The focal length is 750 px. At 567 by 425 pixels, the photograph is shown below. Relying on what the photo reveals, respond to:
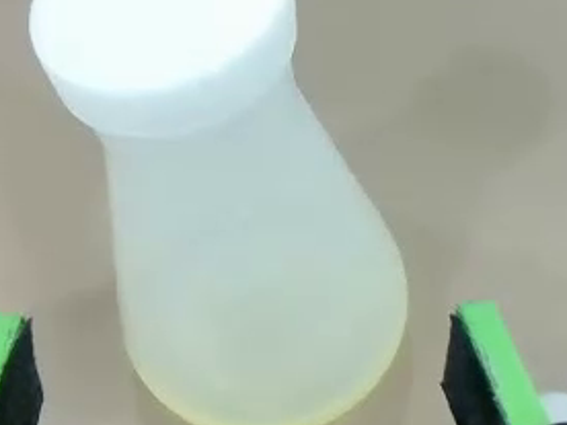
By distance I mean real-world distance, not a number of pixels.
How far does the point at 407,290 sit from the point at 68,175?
154 millimetres

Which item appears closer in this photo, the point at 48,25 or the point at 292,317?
the point at 48,25

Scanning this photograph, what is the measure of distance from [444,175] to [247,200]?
0.159m

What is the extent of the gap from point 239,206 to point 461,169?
0.163m

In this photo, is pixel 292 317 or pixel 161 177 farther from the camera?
pixel 292 317

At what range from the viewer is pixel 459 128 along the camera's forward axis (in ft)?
1.004

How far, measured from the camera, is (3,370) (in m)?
0.123

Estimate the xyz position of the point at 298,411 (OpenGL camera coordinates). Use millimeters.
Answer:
(5, -65, -238)

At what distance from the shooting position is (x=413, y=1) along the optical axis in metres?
0.344

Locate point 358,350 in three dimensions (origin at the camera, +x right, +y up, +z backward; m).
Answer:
(0.024, -0.043, -0.230)

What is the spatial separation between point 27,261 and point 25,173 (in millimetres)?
45

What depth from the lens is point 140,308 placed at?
0.670 feet

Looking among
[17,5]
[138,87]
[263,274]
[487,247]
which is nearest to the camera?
[138,87]

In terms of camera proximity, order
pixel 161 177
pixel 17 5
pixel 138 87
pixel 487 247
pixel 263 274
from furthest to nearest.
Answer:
1. pixel 17 5
2. pixel 487 247
3. pixel 263 274
4. pixel 161 177
5. pixel 138 87

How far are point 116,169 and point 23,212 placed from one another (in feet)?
0.581

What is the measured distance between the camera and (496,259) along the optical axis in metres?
0.275

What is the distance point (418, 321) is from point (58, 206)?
0.157 metres

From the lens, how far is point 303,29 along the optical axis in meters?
0.343

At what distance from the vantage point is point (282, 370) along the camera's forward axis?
0.214 meters

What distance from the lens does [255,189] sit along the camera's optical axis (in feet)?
0.505

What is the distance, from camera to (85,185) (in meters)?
0.314

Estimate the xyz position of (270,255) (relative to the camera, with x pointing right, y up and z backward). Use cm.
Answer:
(-0.3, -1.0, -17.3)

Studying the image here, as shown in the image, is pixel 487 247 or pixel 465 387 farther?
pixel 487 247
